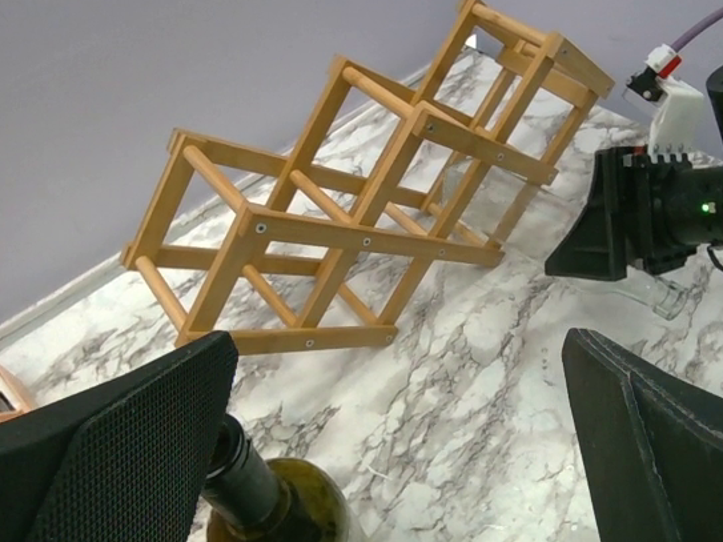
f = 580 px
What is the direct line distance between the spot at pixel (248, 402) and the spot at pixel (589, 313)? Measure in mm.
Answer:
Approximately 354 mm.
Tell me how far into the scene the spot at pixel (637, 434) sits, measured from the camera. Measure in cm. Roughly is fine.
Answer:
10 cm from the camera.
